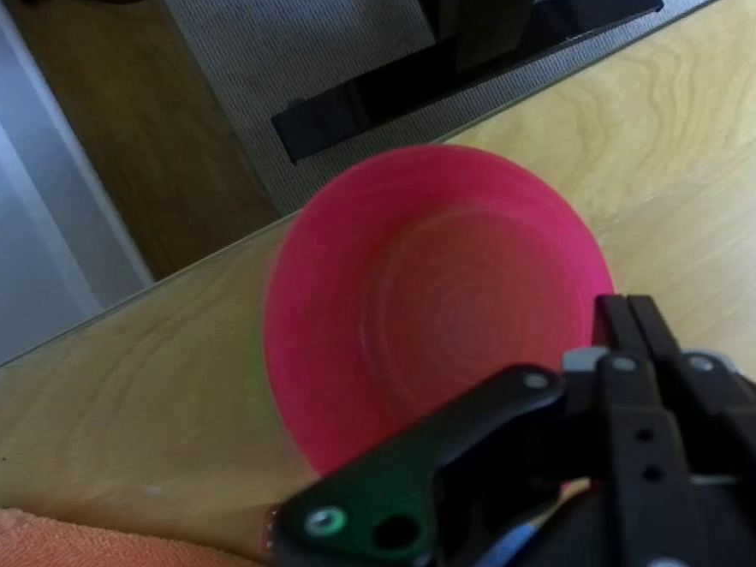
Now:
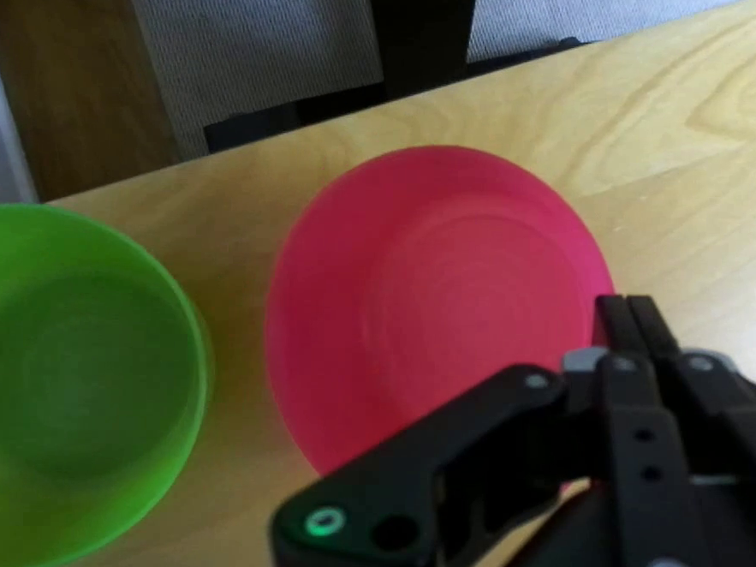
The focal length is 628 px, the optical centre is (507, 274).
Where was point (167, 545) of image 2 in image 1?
hidden
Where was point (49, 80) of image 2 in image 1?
[103, 97]
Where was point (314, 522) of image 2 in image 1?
on the gripper
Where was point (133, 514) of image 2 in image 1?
hidden
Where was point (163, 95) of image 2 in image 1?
[216, 94]
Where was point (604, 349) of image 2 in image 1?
on the gripper
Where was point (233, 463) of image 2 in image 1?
hidden
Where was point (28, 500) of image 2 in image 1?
hidden
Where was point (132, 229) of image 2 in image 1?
hidden
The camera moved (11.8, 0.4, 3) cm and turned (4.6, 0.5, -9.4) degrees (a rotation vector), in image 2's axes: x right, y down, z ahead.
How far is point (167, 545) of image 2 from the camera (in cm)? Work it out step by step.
In image 1: hidden, so can't triangulate
Estimated depth ≈ 25.2 cm
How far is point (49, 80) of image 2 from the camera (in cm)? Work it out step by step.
In image 1: (103, 97)
Lens distortion: small
Without the rotation = (103, 97) rotated by (-4.6, -0.5, 9.4) degrees = (134, 87)
Parallax in x = 134 − 49 = 85 px
Pixels from centre = 134 − 507 = -373 px
Depth = (focal length × move right − pixels from centre × move ahead) ÷ parallax = (628 × 11.8 − (-373) × 3) ÷ 85 = (7410.4 − (-1119)) ÷ 85 = 8529.4 ÷ 85 = 100.3 cm
